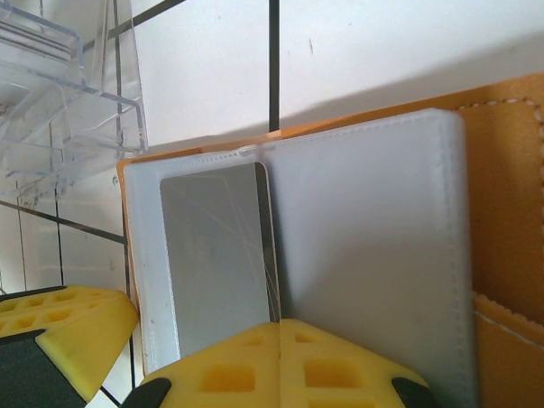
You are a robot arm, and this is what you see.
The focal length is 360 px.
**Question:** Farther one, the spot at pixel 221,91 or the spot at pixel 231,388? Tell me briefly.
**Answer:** That would be the spot at pixel 221,91.

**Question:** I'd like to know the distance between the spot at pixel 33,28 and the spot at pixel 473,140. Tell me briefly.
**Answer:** That's roughly 0.150 m.

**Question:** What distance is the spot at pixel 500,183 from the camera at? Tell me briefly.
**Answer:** It's about 0.061 m away.

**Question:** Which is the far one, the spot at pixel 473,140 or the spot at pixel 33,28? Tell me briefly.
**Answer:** My answer is the spot at pixel 33,28.

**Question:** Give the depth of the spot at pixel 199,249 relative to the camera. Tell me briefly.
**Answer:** The camera is 0.108 m from the spot at pixel 199,249.

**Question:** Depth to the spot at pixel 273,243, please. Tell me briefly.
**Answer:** I'd say 0.088 m.

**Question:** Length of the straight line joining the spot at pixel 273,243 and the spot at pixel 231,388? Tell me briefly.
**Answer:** Approximately 0.033 m.

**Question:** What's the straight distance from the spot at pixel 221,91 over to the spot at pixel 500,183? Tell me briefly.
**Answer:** About 0.090 m.

